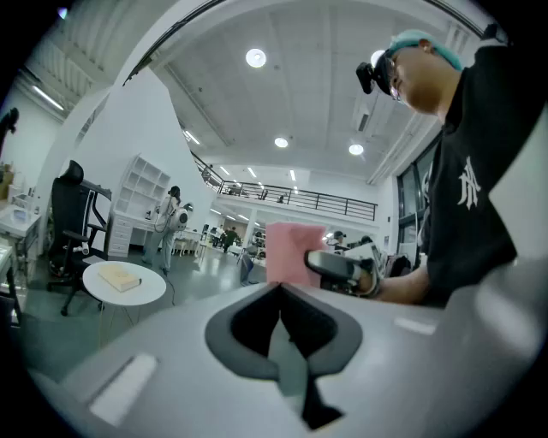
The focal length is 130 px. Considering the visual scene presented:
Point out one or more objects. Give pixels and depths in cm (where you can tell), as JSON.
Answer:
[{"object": "book", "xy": [118, 275]}, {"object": "cloth", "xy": [292, 253], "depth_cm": 14.8}]

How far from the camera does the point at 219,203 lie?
22.247 feet

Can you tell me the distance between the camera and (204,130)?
6.17 meters

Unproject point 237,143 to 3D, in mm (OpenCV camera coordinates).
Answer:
(-2611, -4631, 7088)

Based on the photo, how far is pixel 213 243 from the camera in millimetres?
8063

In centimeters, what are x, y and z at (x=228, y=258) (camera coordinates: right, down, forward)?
(-224.9, 177.5, 524.1)

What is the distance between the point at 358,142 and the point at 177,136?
6734mm

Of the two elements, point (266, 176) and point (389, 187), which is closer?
point (389, 187)

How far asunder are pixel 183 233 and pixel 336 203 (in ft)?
19.47

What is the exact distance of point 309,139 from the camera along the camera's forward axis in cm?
568.2

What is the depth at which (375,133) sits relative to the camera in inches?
149.49

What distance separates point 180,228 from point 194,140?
7878mm

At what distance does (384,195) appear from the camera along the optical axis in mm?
4573

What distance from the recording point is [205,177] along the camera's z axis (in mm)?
6285

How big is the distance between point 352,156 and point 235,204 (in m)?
6.49

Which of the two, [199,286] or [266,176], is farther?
[266,176]

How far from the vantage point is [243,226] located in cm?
838.2

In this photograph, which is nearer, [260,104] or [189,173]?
[189,173]
